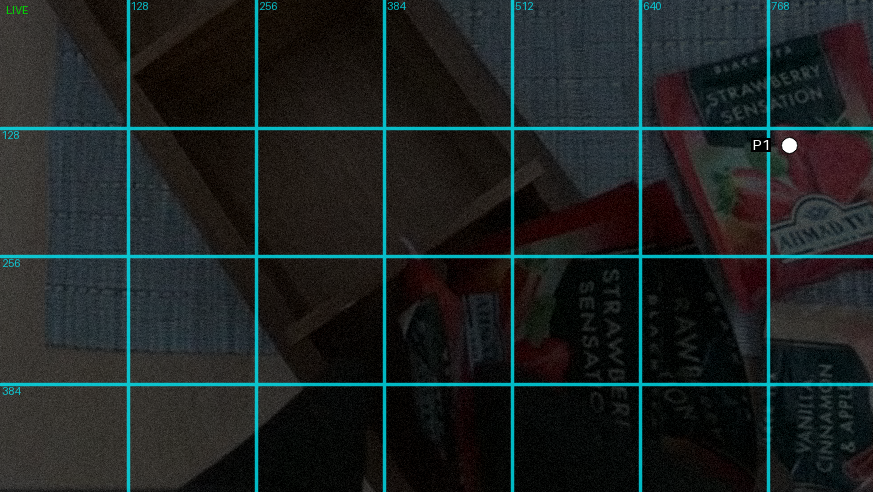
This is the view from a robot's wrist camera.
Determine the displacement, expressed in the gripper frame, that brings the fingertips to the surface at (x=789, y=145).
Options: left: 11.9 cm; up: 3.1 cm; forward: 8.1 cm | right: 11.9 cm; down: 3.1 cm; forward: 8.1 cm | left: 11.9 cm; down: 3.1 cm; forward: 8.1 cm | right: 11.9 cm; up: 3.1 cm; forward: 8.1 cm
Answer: right: 11.9 cm; up: 3.1 cm; forward: 8.1 cm
